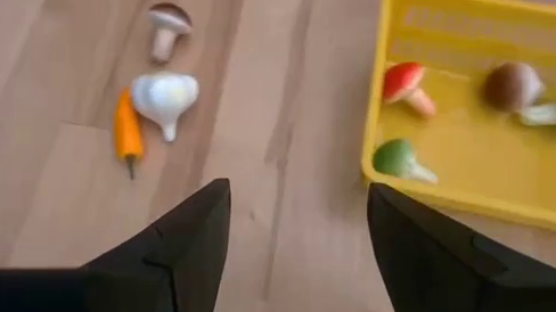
When shrinking the frame from the left edge only, which survives the crop longest, the small white mushroom at (169, 16) or the red-capped mushroom at (405, 74)? Answer: the red-capped mushroom
Told to pick the object farther right in the photo, which should the robot choose: the red-capped mushroom at (405, 74) or the small white mushroom at (169, 16)? Answer: the red-capped mushroom
